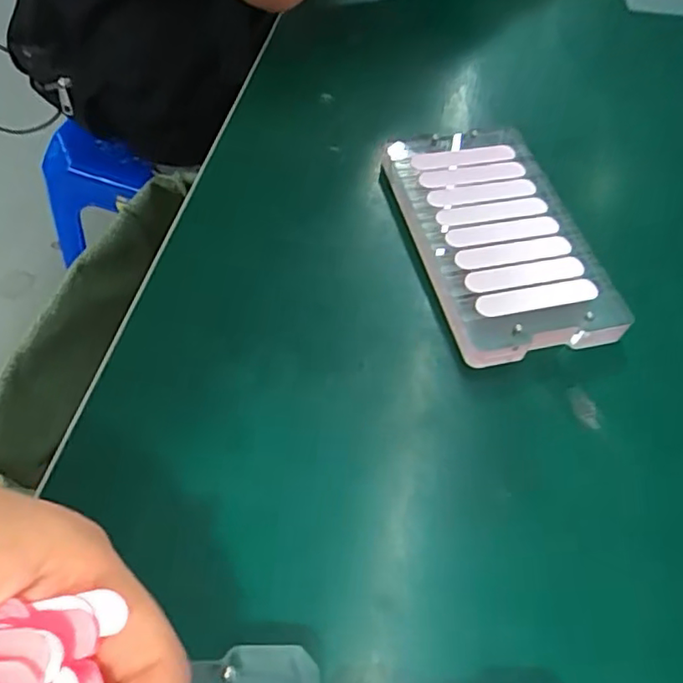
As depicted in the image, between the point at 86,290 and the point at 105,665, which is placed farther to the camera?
the point at 86,290

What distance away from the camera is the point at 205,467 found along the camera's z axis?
19.6cm

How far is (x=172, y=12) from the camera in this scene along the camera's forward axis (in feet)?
1.570

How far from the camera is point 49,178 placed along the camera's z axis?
73.3 cm

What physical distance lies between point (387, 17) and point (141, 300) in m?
0.274

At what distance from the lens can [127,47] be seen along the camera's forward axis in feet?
1.849

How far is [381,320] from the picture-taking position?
233 mm

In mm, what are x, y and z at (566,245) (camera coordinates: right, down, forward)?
(94, -40, 249)

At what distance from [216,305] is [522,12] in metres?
0.325

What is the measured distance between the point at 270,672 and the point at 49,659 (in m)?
0.060

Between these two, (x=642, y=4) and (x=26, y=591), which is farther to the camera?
(x=642, y=4)

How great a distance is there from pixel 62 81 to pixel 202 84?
0.544 ft

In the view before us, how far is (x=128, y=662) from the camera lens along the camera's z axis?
0.128 metres

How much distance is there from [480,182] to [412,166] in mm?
32

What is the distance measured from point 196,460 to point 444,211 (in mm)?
146

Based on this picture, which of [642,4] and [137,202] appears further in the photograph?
[137,202]

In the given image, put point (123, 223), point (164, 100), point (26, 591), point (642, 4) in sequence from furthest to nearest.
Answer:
point (164, 100) → point (123, 223) → point (642, 4) → point (26, 591)

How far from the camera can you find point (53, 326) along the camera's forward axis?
1.575 ft

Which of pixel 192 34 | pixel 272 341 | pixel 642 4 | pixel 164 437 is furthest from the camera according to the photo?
pixel 192 34

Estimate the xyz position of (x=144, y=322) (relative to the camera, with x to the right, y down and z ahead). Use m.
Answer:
(-0.074, -0.007, 0.224)

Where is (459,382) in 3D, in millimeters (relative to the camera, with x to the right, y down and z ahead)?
(45, 16, 226)

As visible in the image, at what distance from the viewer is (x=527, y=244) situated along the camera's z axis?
0.250 metres

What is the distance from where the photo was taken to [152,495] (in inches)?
7.59
